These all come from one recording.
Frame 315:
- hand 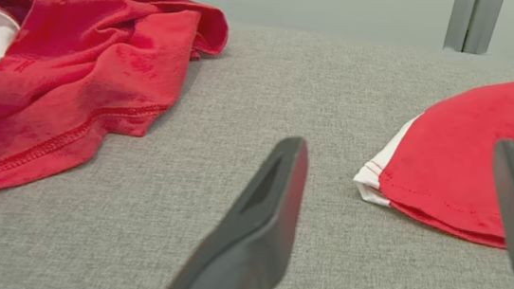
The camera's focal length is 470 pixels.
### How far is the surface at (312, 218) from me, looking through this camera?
234 mm.

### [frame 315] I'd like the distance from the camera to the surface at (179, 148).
280 mm.

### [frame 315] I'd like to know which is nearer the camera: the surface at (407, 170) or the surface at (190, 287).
The surface at (190, 287).

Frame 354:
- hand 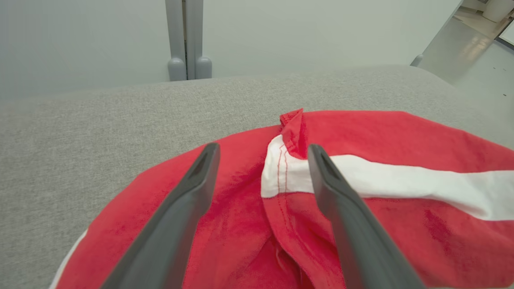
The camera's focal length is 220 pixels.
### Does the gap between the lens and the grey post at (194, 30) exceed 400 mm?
Yes.

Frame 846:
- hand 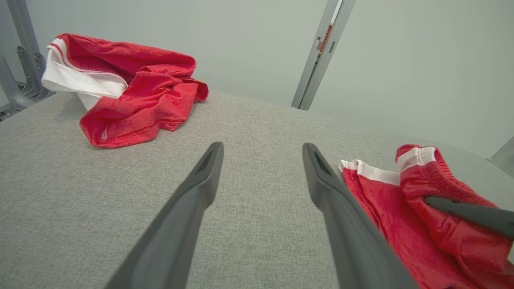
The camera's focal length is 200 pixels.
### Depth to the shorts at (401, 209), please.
238 mm.

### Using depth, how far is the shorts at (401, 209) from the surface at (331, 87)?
568 mm.

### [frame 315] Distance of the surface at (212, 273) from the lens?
76 mm.

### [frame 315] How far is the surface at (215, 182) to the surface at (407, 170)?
102 mm.

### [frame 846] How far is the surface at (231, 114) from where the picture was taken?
352 mm.

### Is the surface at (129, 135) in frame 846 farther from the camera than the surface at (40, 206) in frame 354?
Yes.

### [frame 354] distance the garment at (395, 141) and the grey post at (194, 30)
488 mm.

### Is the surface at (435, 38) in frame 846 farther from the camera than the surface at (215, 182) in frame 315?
Yes.

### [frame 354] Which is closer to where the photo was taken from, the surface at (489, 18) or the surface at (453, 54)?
The surface at (453, 54).

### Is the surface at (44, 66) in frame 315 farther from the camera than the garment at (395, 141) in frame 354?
Yes.

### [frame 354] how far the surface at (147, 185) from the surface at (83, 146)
89 mm.

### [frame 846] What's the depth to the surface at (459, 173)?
373 mm.

